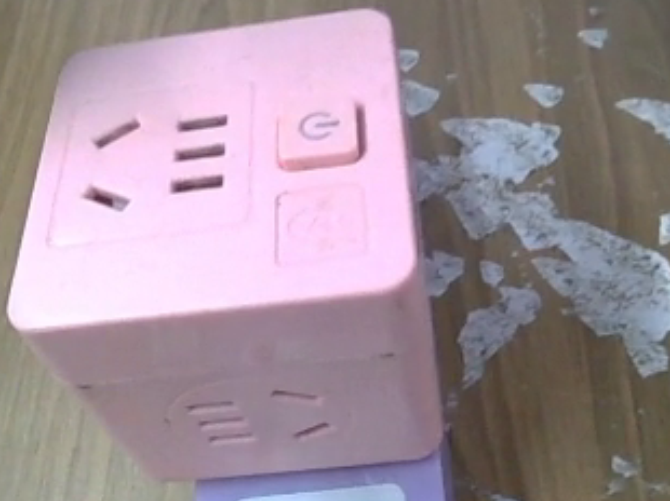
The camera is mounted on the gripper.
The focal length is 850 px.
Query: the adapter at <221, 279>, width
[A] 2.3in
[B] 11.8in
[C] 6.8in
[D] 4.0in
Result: A
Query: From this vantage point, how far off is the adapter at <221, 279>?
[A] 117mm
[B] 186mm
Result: A
